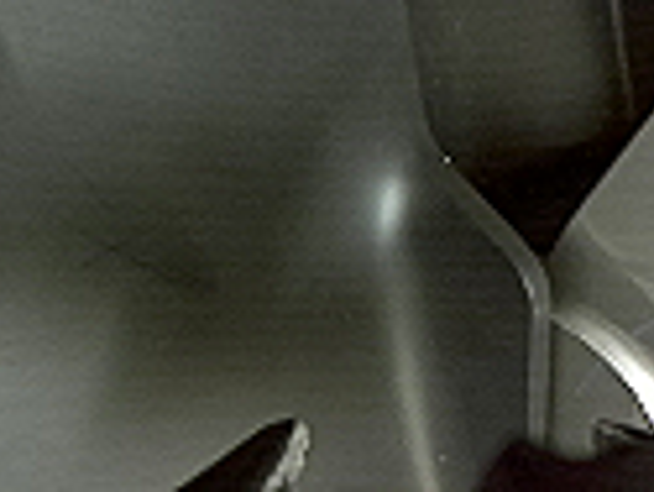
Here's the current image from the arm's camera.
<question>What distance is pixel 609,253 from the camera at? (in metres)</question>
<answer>0.150 metres</answer>
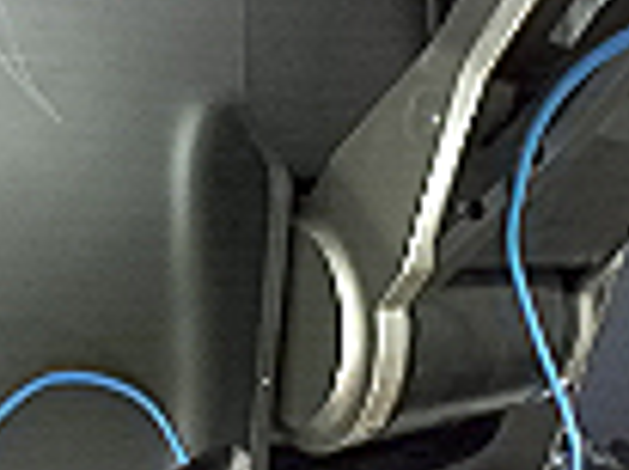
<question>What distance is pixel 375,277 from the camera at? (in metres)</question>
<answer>0.230 metres</answer>
